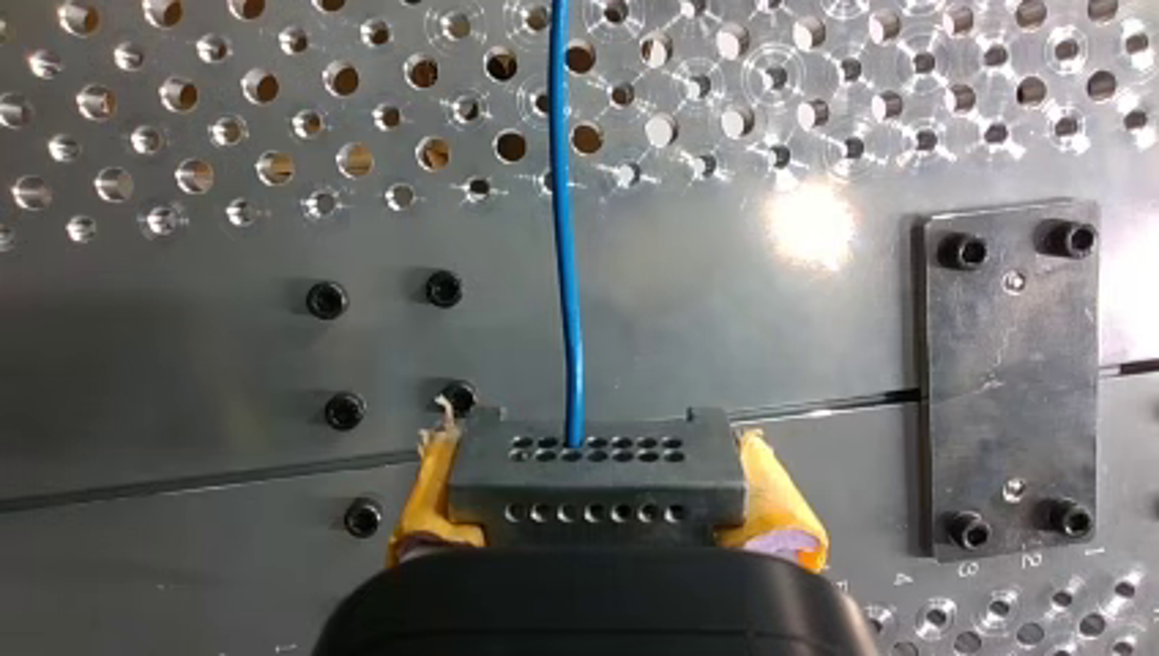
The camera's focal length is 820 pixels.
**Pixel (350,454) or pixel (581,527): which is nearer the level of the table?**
pixel (350,454)

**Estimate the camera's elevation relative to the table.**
221 mm

